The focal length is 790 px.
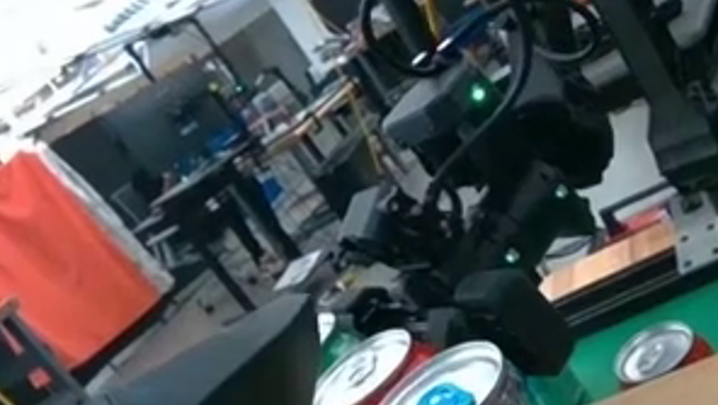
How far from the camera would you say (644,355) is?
0.479m

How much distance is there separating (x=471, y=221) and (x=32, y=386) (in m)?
4.370

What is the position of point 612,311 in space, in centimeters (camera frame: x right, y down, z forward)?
(26.0, 11.3, 77.8)

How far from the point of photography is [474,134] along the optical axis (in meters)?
0.450

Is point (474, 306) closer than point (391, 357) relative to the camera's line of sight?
No

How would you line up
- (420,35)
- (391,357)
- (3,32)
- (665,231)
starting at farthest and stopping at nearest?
(3,32) → (420,35) → (665,231) → (391,357)

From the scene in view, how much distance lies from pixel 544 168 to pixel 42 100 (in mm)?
5056

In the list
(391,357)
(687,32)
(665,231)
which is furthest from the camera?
(687,32)

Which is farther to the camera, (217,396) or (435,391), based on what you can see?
(435,391)

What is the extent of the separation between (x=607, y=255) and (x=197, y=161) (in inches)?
154.89

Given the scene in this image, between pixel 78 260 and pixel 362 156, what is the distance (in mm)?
1855

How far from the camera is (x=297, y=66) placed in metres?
5.347

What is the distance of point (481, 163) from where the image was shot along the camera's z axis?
0.463 meters

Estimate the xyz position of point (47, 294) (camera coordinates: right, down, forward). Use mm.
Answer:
(-1818, 547, 5030)

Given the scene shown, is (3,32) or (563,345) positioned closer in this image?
(563,345)

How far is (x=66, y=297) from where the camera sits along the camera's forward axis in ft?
16.685

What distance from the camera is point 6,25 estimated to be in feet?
16.327

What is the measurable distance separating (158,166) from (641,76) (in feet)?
13.514

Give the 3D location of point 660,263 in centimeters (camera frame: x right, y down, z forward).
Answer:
(31.3, 6.3, 77.9)

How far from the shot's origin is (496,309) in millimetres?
372

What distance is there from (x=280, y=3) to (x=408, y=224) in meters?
5.064

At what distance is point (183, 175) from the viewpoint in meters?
4.611

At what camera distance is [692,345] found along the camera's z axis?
0.457m
